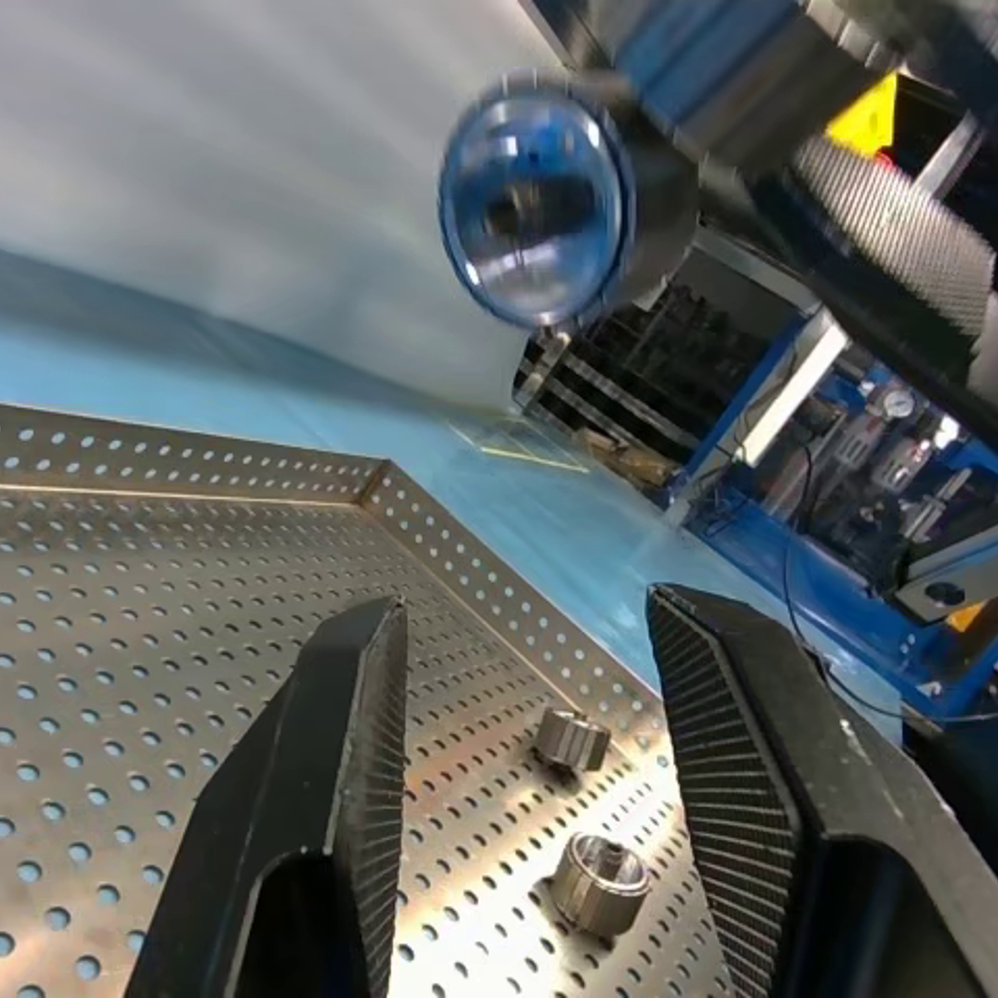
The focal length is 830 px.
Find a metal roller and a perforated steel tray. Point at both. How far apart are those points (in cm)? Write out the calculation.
Metal roller: at (599, 884), depth ~ 29.9 cm
Perforated steel tray: at (44, 608), depth ~ 28.3 cm
Offset in the image plane ~ 22.1 cm
Depth offset = 29.9 - 28.3 = 1.6 cm
Total distance = sqrt(offset in the image plane**2 + depth offset**2) = sqrt(22.1**2 + 1.6**2) = 22.2 cm
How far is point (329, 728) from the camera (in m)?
0.071
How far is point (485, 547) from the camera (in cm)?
49.3
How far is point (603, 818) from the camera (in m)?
0.374
